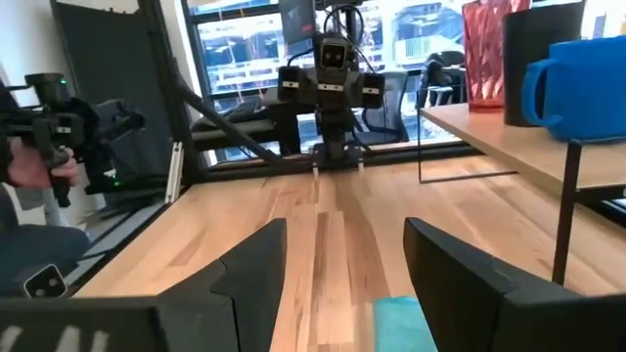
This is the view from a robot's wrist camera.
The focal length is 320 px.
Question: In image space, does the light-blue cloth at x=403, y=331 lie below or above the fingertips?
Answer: Below

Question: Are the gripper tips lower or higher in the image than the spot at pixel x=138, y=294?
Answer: Higher

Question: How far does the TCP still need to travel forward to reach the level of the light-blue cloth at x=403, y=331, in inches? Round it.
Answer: About 5 inches

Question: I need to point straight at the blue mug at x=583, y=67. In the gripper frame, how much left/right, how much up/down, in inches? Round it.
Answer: Right: 9 inches, up: 2 inches

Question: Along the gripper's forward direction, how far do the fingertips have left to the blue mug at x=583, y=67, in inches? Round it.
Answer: About 8 inches

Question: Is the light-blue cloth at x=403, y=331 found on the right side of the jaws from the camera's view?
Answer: Yes

